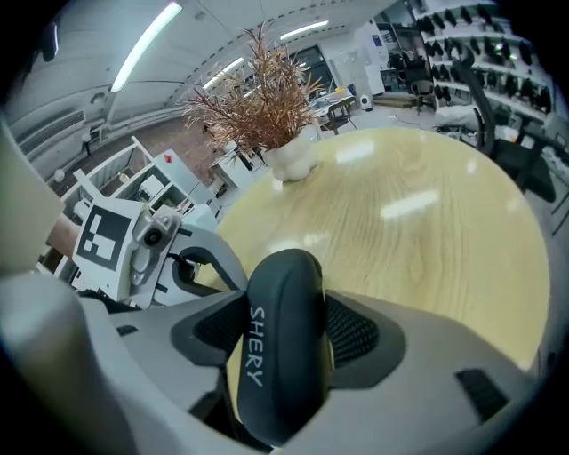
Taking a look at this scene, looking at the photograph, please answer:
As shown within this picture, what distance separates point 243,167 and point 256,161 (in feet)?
2.43

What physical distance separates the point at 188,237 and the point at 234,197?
279.7 centimetres

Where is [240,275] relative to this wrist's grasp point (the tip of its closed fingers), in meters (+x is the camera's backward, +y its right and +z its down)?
(-0.021, -0.037, -0.001)

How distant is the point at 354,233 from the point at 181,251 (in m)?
0.19

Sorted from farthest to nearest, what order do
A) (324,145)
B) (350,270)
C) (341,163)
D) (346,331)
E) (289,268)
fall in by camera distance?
(324,145) → (341,163) → (350,270) → (289,268) → (346,331)

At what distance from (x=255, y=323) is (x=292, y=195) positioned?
0.22 meters

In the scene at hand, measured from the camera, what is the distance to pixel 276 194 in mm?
289

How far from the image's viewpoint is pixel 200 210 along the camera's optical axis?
30.79 inches

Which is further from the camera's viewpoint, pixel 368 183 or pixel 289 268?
pixel 368 183

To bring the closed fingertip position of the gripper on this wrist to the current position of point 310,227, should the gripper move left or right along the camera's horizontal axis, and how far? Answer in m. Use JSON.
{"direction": "right", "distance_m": 0.043}

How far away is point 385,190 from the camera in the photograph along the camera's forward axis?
15.2 centimetres

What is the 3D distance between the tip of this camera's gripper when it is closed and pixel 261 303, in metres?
0.03

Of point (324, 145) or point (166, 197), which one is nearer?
point (324, 145)

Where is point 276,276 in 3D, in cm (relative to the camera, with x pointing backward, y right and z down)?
(-9.3, -0.6, 3.8)

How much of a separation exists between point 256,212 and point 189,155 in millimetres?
3906

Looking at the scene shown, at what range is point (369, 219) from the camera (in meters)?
0.14

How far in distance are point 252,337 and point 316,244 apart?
0.12m

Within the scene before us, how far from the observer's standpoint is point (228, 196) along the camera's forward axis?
2936mm

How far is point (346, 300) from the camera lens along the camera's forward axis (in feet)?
0.23

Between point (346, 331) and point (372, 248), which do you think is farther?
point (372, 248)

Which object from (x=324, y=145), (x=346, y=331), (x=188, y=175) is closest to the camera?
(x=346, y=331)

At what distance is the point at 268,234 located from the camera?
0.22 m

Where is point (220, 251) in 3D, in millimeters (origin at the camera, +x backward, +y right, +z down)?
(-132, -66, 29)

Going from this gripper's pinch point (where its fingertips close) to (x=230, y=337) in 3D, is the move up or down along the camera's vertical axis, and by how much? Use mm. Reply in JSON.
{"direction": "down", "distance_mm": 18}

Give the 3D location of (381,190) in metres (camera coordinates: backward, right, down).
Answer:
(-0.155, 0.133, -0.046)

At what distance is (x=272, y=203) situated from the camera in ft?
0.89

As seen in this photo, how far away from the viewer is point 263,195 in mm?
316
